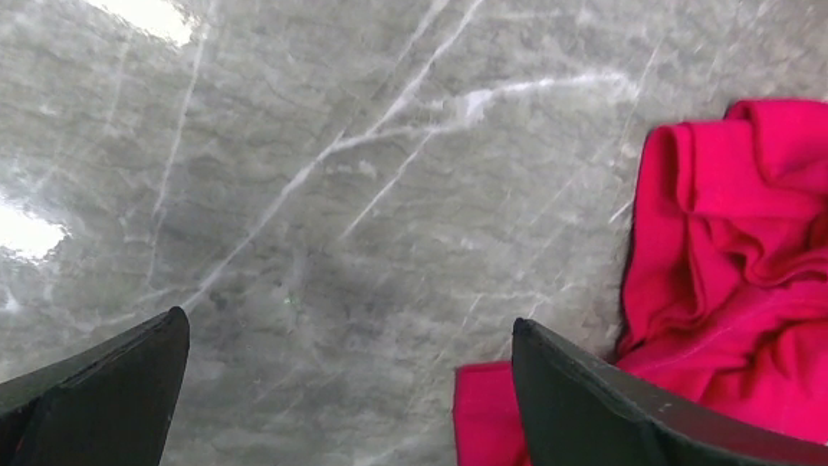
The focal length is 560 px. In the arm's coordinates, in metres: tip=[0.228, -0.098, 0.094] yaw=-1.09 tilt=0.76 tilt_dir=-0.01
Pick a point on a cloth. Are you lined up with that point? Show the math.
Cloth: at (728, 285)
Spot straight below the gripper: (271, 261)
Offset right in the picture ≈ 0.224 m
Offset up in the picture ≈ -0.024 m
Picture right, in the arm's axes = (cos(yaw), sin(yaw)) = (cos(-1.09), sin(-1.09)) = (0.462, -0.887)
Picture up, in the arm's axes = (-sin(yaw), cos(yaw)) = (0.887, 0.462)
Move = offset right * picture right + offset up * picture up = 0.224 * (0.462, -0.887) + (-0.024) * (0.887, 0.462) = (0.082, -0.210) m
Goal = tip + move = (0.228, -0.098) + (0.082, -0.210) = (0.310, -0.308) m
Length of the move = sqrt(0.082^2 + (-0.210)^2) = 0.225 m
Lined up (within 0.02 m)? 0.225 >= 0.02, so no
